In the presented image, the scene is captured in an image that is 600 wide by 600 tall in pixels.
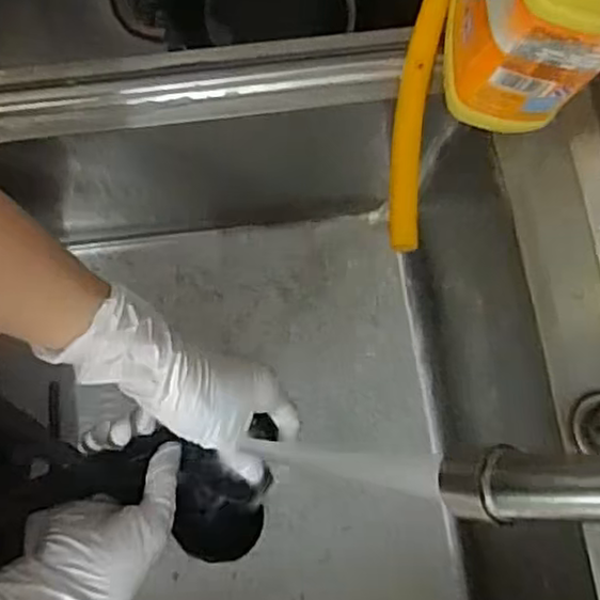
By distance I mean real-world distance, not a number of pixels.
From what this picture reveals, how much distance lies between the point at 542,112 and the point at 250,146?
0.27 metres

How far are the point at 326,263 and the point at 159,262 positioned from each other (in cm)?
16.8

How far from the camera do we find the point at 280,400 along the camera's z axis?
19.45 inches

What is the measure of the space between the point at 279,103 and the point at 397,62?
8.6cm

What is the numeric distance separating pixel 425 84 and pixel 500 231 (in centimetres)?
27.1

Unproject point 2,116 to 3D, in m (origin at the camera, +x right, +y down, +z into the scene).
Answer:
(-0.193, -0.119, 0.453)

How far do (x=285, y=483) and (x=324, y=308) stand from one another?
172 mm

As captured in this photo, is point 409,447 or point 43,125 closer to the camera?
point 43,125

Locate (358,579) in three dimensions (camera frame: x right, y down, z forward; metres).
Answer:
(0.052, 0.253, 0.704)

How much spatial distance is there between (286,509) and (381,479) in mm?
95

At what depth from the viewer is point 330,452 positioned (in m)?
0.73

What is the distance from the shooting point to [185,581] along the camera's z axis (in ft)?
2.29

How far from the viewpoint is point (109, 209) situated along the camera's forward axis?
674 mm

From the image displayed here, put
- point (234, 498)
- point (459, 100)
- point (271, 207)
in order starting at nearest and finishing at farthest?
point (459, 100), point (234, 498), point (271, 207)

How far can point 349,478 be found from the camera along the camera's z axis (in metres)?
0.72

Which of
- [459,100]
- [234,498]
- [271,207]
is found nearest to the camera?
[459,100]

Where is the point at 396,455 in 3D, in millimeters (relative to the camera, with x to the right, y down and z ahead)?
(91, 146, 721)

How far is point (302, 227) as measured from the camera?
0.72 meters

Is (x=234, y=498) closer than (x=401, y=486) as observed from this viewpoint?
Yes

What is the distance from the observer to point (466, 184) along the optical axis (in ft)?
2.37

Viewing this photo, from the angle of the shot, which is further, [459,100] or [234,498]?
[234,498]

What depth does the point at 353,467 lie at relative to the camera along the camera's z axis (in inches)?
28.55

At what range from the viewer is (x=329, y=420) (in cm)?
73.2
